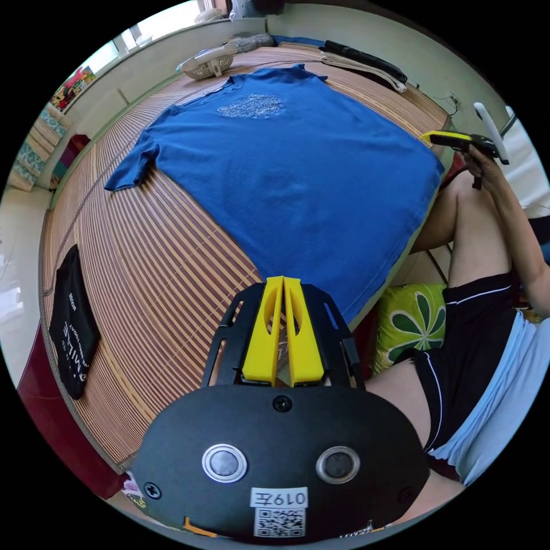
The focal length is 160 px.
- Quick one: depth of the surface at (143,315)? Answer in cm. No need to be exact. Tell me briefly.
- About 31 centimeters.
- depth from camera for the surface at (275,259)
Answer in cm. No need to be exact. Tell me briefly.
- Around 31 centimeters.
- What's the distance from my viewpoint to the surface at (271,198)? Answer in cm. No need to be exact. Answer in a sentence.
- The depth is 32 centimeters.
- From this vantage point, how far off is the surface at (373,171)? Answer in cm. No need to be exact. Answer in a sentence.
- The depth is 34 centimeters.
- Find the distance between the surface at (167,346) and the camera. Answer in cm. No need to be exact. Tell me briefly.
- About 30 centimeters from the camera.
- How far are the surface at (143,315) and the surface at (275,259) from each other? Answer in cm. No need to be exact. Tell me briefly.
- Just about 35 centimeters.
